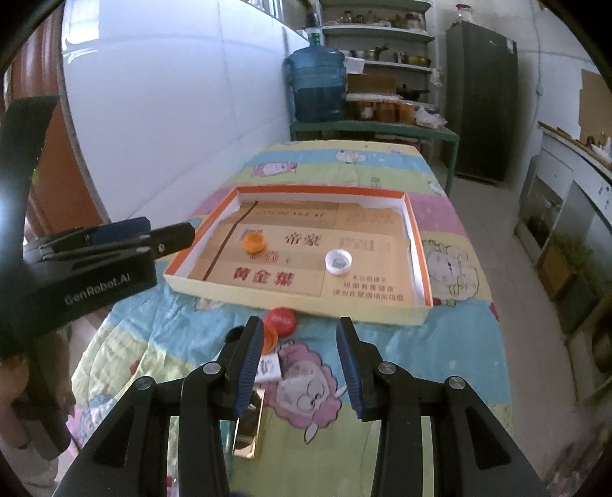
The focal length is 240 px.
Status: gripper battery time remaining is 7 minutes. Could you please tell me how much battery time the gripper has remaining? The gripper has 7 minutes of battery time remaining.
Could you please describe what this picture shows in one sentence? A black gripper is held over a table with a colourful cartoon-patterned cover, where a shallow cardboard box and several small round items sit in a kitchen-like room.
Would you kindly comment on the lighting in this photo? The scene is lit well enough to see the table and the room clearly.
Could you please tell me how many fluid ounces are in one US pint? 16 fluid ounces
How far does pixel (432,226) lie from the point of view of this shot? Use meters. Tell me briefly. Its depth is about 0.328 m.
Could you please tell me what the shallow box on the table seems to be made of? Cardboard
